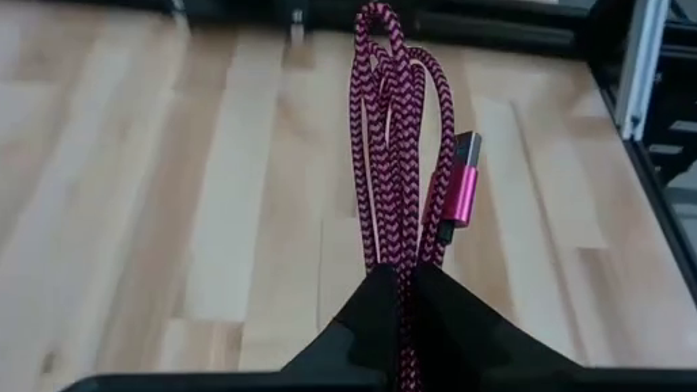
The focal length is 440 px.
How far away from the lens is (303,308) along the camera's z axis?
275 mm

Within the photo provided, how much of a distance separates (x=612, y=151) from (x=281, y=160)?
0.293 metres

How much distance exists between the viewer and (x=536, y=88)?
424mm

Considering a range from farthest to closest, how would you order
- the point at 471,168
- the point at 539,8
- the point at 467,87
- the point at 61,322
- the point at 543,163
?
1. the point at 539,8
2. the point at 467,87
3. the point at 543,163
4. the point at 61,322
5. the point at 471,168

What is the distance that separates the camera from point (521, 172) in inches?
14.15

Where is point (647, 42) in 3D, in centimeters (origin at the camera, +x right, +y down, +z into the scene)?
(26.9, -13.8, 38.7)

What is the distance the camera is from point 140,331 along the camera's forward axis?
0.257 meters

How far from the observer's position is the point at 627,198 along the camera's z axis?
14.00 inches

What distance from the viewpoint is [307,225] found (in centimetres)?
31.0

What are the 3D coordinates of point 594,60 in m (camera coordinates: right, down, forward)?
(0.257, -0.141, 0.451)

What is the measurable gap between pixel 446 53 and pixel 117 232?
336mm

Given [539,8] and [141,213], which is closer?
[141,213]

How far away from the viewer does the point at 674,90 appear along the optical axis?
0.472 meters

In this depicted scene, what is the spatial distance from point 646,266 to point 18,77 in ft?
1.683

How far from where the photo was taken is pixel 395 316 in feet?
0.248

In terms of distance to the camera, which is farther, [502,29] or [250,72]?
[502,29]

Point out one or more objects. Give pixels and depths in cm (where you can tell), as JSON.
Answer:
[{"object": "maroon-magenta USB-C cable", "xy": [391, 163]}, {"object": "pink metal plug", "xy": [461, 183], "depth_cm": 10.9}]

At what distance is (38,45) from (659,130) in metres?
0.655
